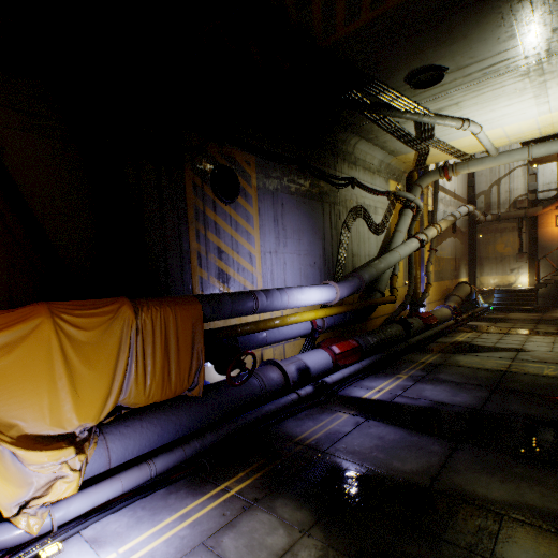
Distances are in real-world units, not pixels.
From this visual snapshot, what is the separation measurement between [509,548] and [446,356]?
7.87m

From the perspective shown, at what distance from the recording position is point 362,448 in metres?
5.08

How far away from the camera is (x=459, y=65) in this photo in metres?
8.24

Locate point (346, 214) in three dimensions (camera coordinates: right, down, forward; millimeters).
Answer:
(2247, -2143, 11867)

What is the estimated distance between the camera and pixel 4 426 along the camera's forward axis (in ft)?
10.9

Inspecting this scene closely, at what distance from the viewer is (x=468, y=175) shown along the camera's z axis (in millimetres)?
25257

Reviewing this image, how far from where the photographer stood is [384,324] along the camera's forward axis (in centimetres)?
1333

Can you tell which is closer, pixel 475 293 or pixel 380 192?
pixel 380 192

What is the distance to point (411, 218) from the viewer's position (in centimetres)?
1483

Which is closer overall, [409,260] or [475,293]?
[409,260]

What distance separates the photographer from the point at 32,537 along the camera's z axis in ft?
10.6

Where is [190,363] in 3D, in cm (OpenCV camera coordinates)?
(-142, 136, 537)

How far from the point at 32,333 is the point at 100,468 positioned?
1942 millimetres

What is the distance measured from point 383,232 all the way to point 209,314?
10.1 meters

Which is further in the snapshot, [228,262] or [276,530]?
[228,262]

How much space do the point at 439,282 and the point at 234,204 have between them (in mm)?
15740

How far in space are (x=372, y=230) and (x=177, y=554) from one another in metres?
11.9

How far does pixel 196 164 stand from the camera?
7.19m

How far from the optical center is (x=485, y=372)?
862 cm

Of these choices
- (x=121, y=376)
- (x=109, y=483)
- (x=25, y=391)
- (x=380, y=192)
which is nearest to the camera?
(x=25, y=391)

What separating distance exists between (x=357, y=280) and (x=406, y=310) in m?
7.16

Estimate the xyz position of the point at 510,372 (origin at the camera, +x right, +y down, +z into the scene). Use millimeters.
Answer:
(5758, 2369, 8612)

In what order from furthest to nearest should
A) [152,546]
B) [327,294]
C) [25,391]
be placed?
[327,294] > [25,391] > [152,546]
